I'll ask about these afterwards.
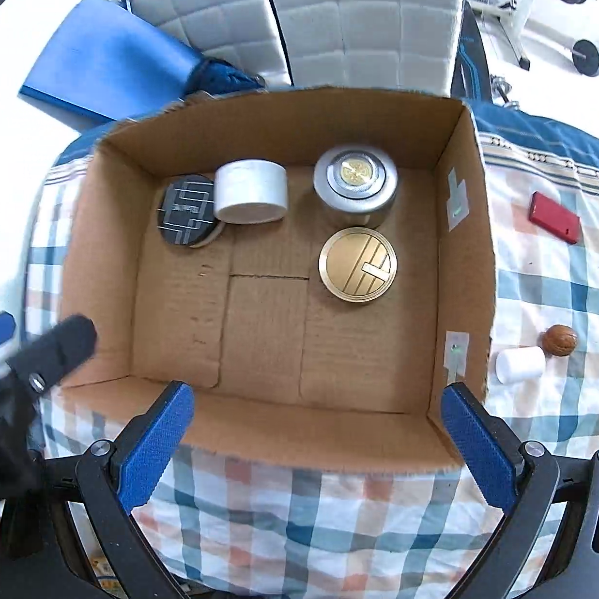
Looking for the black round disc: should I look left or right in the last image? Left
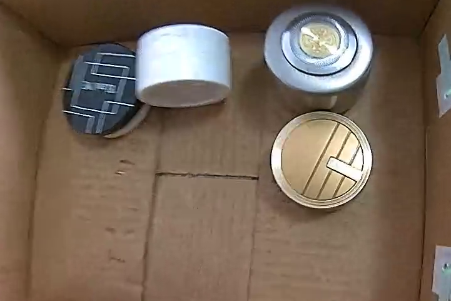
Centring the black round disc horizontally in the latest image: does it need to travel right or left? Right
